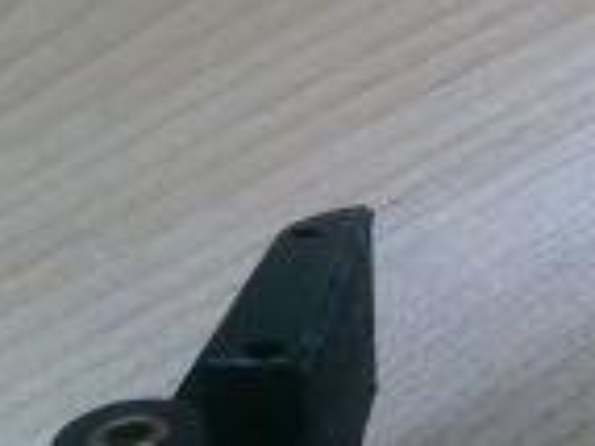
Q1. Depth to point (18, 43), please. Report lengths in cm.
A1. about 16.6 cm

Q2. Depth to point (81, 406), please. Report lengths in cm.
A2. about 13.0 cm

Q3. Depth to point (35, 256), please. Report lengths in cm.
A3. about 14.3 cm

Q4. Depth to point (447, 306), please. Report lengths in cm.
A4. about 13.0 cm

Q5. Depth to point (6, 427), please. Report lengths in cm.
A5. about 13.0 cm

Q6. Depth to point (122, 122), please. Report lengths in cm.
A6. about 15.4 cm

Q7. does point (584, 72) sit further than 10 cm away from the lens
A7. yes

